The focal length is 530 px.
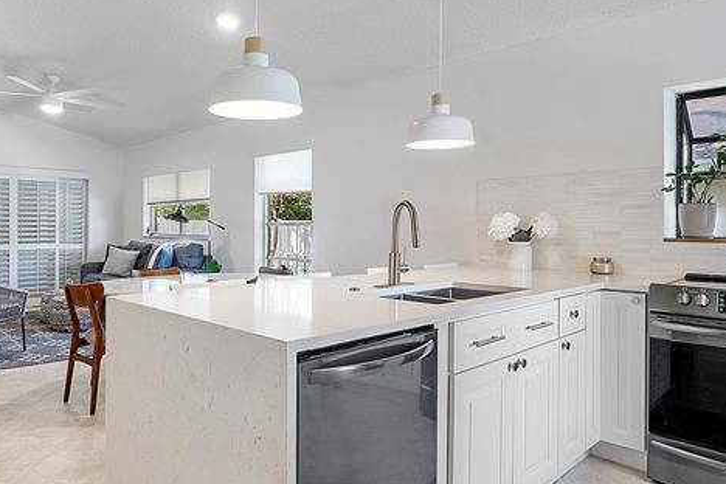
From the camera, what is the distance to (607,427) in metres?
2.88

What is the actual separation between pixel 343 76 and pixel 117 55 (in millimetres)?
2004

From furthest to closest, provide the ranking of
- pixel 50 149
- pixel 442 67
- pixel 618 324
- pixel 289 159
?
pixel 50 149
pixel 289 159
pixel 442 67
pixel 618 324

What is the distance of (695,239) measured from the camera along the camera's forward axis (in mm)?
3164

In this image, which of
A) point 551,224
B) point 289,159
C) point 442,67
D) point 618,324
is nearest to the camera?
point 618,324

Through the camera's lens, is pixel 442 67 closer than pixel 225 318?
No

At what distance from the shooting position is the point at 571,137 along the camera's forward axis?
354cm

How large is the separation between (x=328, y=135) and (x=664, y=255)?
9.51 ft

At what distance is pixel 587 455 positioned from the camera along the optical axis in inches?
120

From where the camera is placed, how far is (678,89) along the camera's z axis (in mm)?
3239

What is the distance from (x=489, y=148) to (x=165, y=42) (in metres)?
2.64

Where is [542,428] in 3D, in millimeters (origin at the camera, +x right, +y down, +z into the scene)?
(740, 791, 2383)

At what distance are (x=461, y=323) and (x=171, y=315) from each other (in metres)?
0.98

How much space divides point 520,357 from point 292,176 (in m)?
3.81

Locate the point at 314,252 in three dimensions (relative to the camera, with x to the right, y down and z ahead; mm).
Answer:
(-510, 97, 5218)

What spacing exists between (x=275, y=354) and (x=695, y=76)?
2940 millimetres

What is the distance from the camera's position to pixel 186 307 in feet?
5.71

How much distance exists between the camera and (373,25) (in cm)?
356

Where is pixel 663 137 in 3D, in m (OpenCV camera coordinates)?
(1.67, -0.60, 3.22)

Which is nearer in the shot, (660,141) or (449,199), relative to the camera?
(660,141)

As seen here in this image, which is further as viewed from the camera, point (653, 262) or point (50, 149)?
point (50, 149)

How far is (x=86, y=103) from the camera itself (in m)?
5.87

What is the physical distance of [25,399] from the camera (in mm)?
3391
